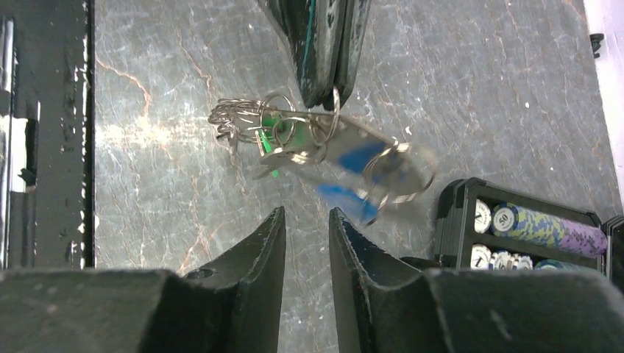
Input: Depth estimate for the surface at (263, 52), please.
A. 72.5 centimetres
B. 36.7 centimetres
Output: B.
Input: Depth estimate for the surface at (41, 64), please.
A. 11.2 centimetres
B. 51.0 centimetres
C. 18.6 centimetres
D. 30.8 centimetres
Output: D.
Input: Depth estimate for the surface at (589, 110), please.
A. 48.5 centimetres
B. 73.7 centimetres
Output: A.
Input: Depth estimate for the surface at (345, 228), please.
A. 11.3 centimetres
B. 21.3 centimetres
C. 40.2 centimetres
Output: A.
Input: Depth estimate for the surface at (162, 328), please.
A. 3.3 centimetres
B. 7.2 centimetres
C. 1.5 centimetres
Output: A.
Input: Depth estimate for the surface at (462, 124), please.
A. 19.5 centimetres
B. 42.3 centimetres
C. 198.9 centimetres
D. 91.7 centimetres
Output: B.
